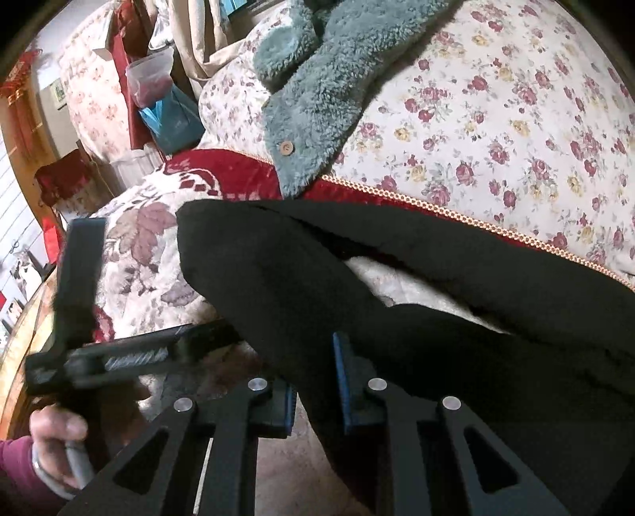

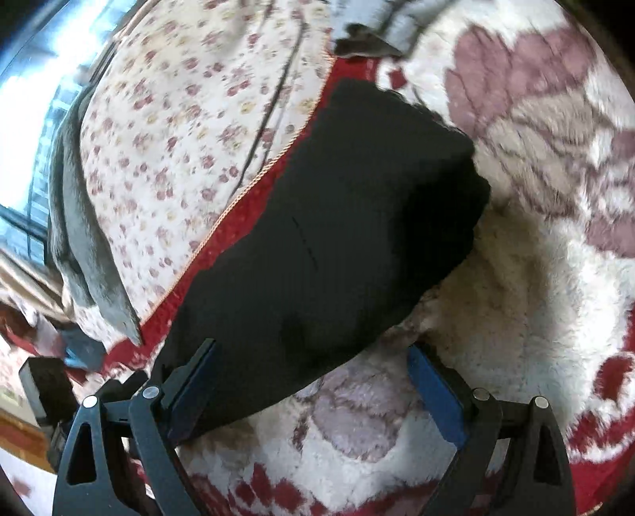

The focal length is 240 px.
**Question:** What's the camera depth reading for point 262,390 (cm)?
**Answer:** 15.5 centimetres

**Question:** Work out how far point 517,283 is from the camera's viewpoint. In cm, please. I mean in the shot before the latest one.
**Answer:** 13.8 centimetres

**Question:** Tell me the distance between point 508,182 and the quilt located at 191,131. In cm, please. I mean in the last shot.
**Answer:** 46.9 centimetres

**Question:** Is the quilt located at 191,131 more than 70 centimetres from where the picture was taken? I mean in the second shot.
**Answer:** No

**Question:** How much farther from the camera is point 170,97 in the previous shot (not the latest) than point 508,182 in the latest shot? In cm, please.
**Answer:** 48.1 centimetres

